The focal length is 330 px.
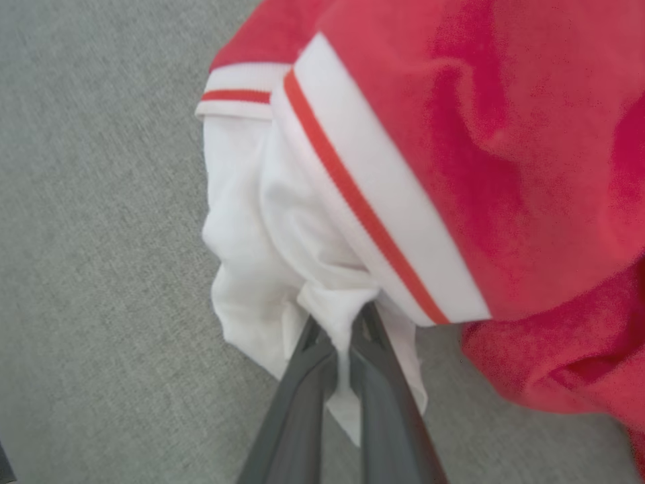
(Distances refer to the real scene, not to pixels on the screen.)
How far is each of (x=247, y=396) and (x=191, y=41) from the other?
13.2 centimetres

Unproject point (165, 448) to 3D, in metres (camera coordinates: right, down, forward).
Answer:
(-0.051, 0.067, 0.109)

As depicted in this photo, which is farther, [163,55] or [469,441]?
[163,55]

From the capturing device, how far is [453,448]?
100mm

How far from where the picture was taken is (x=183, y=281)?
0.380 feet

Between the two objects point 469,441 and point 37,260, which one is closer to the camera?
point 469,441

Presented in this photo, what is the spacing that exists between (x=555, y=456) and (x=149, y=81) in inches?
7.47

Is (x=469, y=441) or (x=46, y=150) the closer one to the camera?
(x=469, y=441)

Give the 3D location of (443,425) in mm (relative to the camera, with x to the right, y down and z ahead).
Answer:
(37, 56, 101)

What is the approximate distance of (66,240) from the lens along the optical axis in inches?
4.88

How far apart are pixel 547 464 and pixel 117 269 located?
0.502ft

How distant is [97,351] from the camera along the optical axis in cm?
11.7

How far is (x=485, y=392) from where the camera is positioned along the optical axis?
4.01 inches

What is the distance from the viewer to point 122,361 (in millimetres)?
115

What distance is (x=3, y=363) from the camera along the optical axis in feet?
0.40

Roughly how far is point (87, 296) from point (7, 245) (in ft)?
0.14

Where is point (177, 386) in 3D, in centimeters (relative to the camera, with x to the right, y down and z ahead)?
(-4.8, 4.7, 11.1)

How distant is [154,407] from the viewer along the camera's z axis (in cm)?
11.1

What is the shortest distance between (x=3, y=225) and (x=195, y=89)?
9.0 centimetres

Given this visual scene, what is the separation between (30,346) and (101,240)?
0.148 feet

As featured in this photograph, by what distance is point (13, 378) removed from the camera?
120mm
